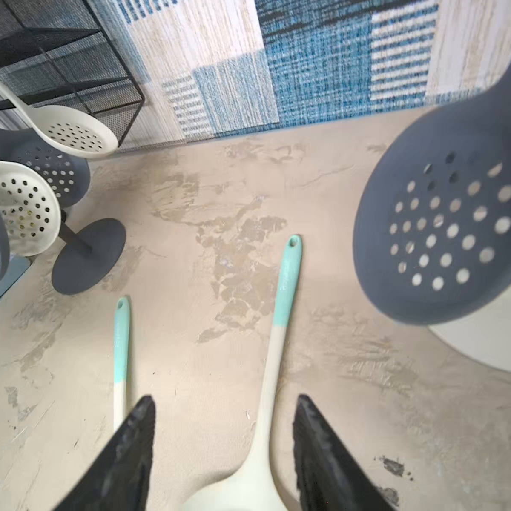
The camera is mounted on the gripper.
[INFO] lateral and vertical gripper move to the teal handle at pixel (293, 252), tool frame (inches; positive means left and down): (-3, 2)
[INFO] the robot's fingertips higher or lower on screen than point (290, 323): lower
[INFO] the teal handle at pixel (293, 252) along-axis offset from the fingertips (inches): 9
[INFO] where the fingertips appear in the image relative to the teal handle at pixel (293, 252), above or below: below
